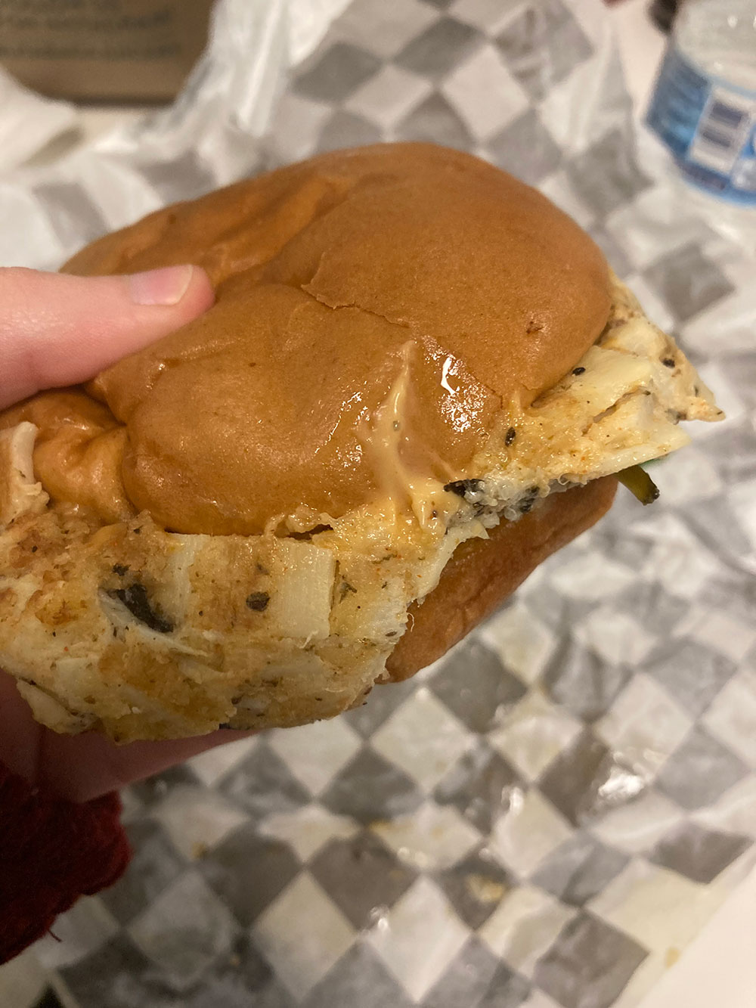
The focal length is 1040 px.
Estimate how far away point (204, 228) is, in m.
0.226
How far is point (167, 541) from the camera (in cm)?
18.0
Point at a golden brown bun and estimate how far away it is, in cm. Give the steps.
Location: (335, 333)
Edge pixels: (41, 471), (573, 224)
Apparent size = √((573 - 41)² + (471 - 224)²) = 587 px
Physical size ≈ 10.4 cm
Depth = focal length · physical size / apparent size = 1040 · 10.4 / 587 = 18.4 cm
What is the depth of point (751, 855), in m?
0.247
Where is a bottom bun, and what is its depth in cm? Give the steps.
Location: (493, 572)
Edge pixels: (386, 665), (610, 476)
Apparent size = √((610 - 386)² + (665 - 476)²) = 293 px
Physical size ≈ 5.8 cm
Depth = focal length · physical size / apparent size = 1040 · 5.8 / 293 = 20.6 cm
